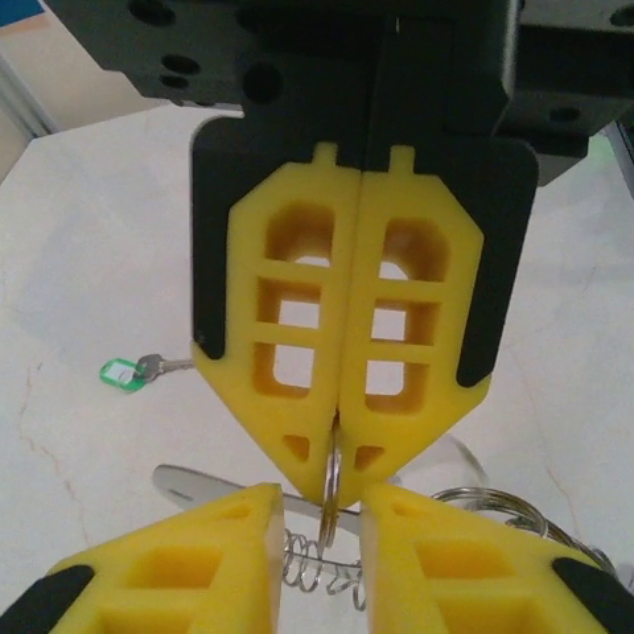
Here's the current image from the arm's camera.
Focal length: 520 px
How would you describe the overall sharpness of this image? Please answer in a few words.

Slightly soft and grainy.

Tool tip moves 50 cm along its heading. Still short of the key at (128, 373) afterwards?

nope

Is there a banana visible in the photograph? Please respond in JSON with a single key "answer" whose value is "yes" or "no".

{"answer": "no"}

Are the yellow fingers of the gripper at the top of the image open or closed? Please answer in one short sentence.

The yellow fingers at the top of the image are closed.

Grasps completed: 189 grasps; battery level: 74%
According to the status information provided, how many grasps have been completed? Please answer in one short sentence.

A total of 189 grasps have been completed.

